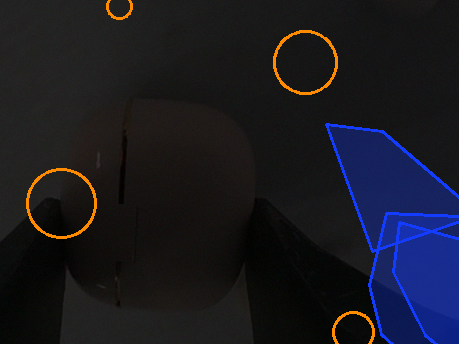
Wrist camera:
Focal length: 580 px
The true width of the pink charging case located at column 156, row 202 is 1.7 inches.
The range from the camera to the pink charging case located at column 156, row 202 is 4.8 inches.
